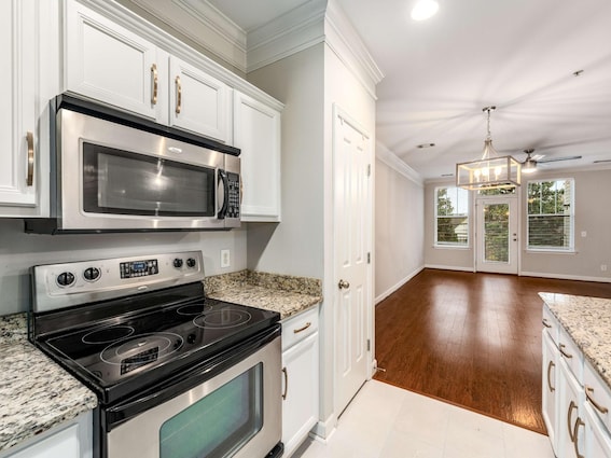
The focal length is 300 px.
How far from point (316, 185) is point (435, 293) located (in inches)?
186

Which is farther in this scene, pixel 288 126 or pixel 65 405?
pixel 288 126

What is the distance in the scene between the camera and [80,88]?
0.99 meters

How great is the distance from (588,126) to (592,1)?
3.07 meters

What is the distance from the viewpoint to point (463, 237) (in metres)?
8.02

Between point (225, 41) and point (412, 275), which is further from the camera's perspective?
point (412, 275)

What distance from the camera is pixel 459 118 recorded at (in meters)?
3.67

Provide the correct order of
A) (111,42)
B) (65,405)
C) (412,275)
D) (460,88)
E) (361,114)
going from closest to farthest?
(65,405)
(111,42)
(361,114)
(460,88)
(412,275)

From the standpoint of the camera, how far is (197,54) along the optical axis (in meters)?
1.35

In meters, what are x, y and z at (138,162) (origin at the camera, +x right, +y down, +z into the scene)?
(-0.65, -0.26, 1.13)

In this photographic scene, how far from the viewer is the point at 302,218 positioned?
186 centimetres

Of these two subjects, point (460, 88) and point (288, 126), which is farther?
point (460, 88)

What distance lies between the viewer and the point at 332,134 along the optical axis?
6.11ft

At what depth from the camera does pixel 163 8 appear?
5.14 feet

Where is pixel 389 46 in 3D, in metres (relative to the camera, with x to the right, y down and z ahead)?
(0.60, -1.32, 2.19)

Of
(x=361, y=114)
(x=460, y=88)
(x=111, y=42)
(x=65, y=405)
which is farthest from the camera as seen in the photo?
(x=460, y=88)

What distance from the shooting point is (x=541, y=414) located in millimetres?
2130

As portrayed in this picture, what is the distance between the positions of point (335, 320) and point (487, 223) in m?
7.30

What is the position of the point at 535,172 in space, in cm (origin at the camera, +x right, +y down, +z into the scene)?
(525, -129, 712)

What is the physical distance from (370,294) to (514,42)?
7.00 feet

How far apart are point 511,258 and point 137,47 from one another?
8.63 m

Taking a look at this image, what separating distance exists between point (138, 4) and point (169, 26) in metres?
0.18

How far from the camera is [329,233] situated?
6.01ft
